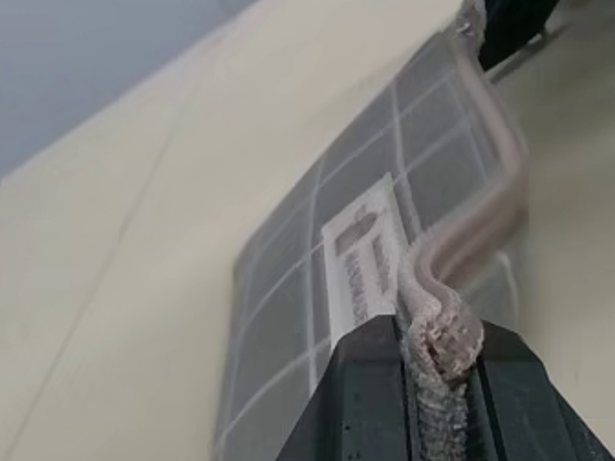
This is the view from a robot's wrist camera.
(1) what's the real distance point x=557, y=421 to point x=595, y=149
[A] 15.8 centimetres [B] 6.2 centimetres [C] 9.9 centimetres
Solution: A
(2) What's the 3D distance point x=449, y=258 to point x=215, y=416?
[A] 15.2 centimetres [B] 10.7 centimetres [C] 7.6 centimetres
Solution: A
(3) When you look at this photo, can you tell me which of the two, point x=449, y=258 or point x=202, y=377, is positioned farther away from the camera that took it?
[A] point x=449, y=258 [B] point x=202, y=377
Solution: B
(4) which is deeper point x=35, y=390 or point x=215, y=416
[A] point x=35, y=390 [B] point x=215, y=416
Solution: A
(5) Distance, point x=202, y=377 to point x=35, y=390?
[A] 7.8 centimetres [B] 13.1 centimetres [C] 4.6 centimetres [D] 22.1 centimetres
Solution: B
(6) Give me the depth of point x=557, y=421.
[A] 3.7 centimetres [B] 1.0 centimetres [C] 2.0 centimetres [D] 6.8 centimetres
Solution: D
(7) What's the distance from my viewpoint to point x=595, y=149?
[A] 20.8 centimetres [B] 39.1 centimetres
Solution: A
